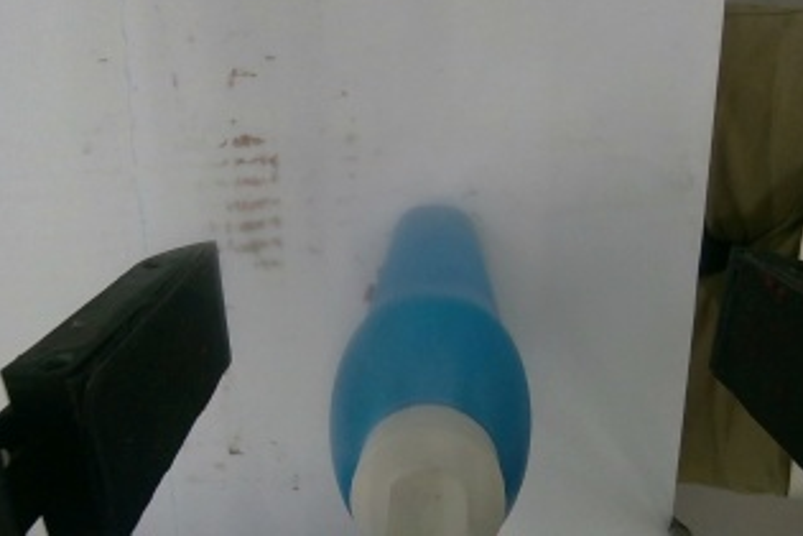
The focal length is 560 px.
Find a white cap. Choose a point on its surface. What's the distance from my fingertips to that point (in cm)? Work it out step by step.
Where the fingertips would meet: at (460, 267), depth ≈ 11.4 cm
White cap: at (426, 491), depth ≈ 10.4 cm
Forward = object depth - fingertip depth = 10.4 - 11.4 = -1.0 cm
Right of the fingertips ≈ -0.7 cm
Down from the fingertips ≈ 4.1 cm
Total distance = √(forward² + right² + down²) = √((-1.0)² + (-0.7)² + 4.1²) = 4.3 cm
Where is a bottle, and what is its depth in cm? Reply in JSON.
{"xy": [429, 402], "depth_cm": 12.6}
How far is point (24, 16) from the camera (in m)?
0.280
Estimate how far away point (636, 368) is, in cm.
30.4
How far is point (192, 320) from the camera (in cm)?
8.7
